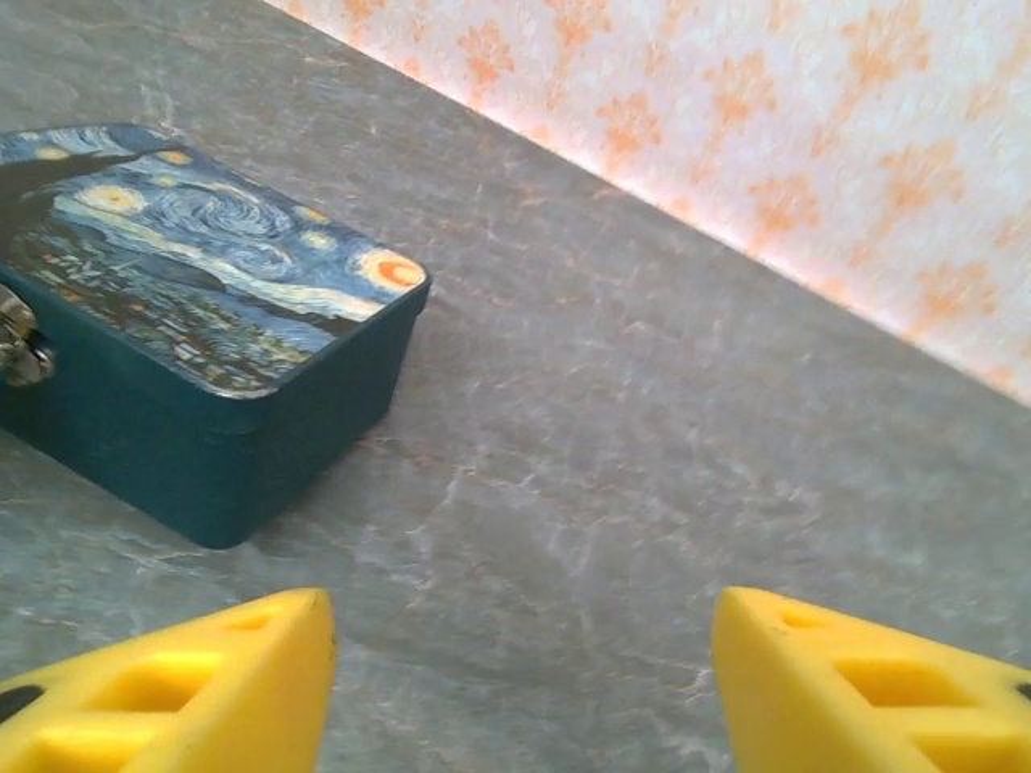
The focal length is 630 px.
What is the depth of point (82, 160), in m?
0.26
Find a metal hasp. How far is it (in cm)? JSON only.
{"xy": [26, 363], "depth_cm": 21.1}
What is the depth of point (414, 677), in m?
0.24
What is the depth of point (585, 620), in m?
0.27
